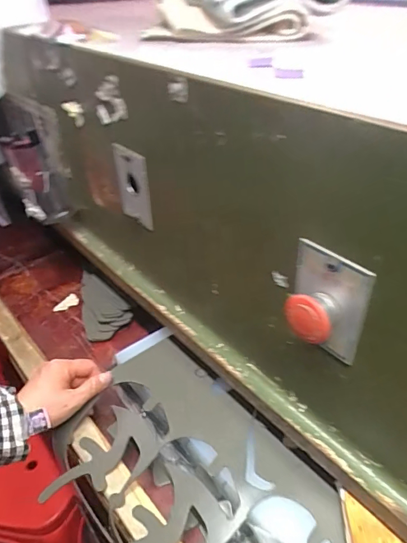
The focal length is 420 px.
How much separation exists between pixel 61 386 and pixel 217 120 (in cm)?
33.2

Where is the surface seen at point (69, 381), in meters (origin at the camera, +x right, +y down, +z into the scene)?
(-0.153, 0.126, 0.481)

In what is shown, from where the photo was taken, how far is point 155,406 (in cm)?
47.5

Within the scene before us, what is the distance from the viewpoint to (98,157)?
1.793 feet

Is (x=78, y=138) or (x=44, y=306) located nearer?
(x=78, y=138)

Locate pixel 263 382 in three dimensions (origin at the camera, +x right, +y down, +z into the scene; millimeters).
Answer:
(63, 116, 427)

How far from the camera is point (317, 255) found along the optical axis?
30.3 cm

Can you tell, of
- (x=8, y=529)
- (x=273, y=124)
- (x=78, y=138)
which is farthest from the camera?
(x=8, y=529)

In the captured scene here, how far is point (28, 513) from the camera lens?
0.891 m

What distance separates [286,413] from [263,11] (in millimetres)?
414

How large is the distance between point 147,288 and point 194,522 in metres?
0.283

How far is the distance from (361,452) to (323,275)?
0.172 metres

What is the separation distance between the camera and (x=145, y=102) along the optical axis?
0.409 m

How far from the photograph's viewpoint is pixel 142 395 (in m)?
0.495

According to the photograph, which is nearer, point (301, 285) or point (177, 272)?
point (301, 285)

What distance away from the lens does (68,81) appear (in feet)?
1.668

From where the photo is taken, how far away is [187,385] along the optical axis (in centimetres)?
50.2

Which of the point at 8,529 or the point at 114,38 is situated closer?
the point at 114,38

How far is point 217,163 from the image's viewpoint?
356mm

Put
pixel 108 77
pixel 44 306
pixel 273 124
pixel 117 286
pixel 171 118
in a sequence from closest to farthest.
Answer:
pixel 273 124, pixel 171 118, pixel 108 77, pixel 117 286, pixel 44 306

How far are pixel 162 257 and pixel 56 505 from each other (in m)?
0.704

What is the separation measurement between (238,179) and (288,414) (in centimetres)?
22.8

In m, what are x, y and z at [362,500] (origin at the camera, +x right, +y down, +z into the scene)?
(0.136, 0.195, 0.344)
